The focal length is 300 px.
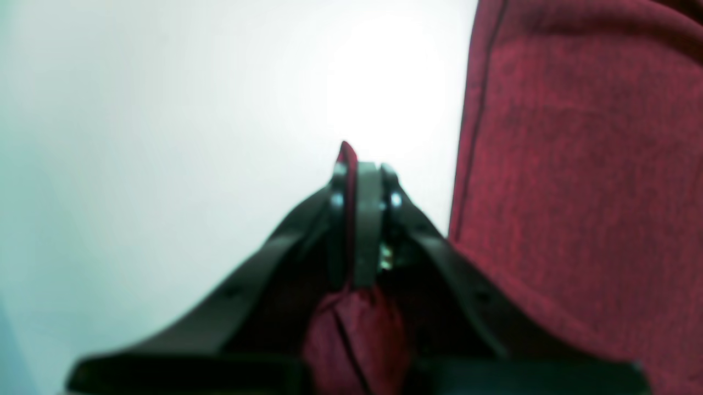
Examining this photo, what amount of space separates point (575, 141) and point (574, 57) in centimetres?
3.5

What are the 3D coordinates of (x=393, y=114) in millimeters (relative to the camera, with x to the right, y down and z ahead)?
(15, -36, 124)

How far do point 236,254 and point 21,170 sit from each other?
0.327ft

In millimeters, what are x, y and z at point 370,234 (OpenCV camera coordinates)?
(4, 11, 98)

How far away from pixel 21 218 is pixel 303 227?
13.1 cm

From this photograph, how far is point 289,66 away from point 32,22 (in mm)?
117

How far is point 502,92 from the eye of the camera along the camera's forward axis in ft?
0.41

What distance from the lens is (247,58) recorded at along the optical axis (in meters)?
0.12

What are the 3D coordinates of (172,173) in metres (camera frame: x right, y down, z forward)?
(-0.076, -0.011, 0.123)

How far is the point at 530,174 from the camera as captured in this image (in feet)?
0.40

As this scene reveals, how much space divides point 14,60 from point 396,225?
0.588 ft

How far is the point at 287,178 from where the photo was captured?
0.12 meters

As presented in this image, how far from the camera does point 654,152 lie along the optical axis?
4.81 inches

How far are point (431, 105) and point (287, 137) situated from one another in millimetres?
61

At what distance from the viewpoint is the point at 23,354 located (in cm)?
11.9

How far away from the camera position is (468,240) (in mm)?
121

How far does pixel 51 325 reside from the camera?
0.12 metres

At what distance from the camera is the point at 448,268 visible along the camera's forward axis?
0.07 meters
